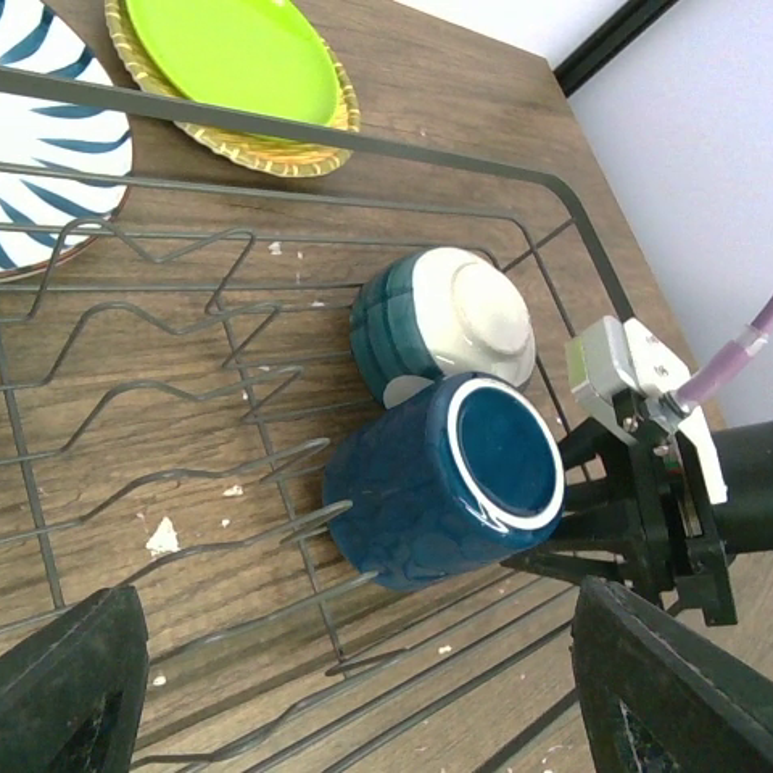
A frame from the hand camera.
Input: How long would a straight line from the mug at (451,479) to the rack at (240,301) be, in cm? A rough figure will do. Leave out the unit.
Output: 17
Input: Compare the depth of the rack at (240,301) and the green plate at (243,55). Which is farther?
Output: green plate
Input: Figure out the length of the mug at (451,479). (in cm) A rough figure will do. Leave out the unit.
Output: 11
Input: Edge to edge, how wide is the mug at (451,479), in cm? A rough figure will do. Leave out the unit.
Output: 8
